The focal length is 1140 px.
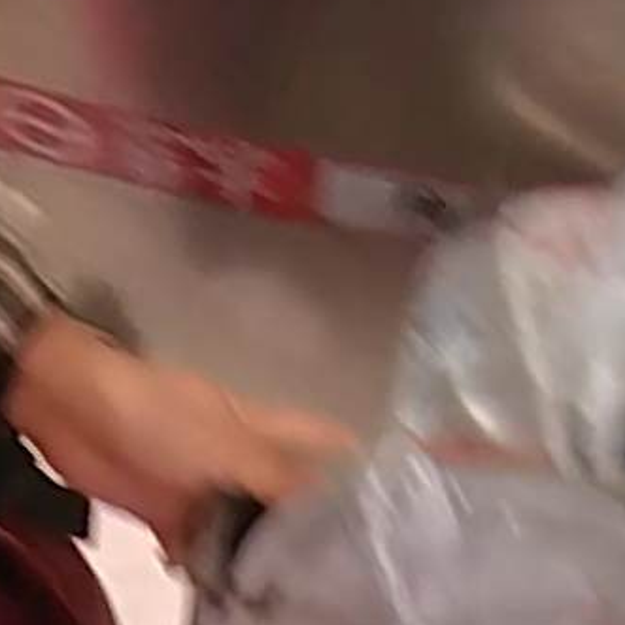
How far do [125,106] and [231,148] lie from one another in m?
0.065

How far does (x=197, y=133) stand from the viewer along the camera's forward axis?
673 millimetres

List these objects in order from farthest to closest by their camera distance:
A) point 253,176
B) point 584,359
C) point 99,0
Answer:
1. point 253,176
2. point 99,0
3. point 584,359

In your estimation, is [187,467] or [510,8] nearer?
[187,467]

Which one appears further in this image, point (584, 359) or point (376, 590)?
point (584, 359)

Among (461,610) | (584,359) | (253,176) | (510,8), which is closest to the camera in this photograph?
(461,610)

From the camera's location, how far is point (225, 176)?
2.287ft

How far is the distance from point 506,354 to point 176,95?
0.242 meters

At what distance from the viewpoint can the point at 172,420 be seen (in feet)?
1.387

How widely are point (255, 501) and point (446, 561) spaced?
7.8 cm

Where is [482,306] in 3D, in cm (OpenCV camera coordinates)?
(8.5, -0.2, 57.3)

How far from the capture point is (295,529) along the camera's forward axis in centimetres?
42.7

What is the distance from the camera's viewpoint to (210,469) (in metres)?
0.428

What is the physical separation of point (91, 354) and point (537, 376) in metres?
0.226

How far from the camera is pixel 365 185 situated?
698 mm

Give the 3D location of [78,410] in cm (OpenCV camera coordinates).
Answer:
(-8.8, 3.7, 42.5)

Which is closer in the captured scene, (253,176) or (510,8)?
(253,176)

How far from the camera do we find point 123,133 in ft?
2.277

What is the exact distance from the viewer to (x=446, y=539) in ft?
1.344

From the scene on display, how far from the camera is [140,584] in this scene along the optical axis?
3.692ft

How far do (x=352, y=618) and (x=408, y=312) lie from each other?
24.2 cm

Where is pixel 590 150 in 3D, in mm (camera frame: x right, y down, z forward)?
(153, -88, 639)

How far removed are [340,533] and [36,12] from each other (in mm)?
358
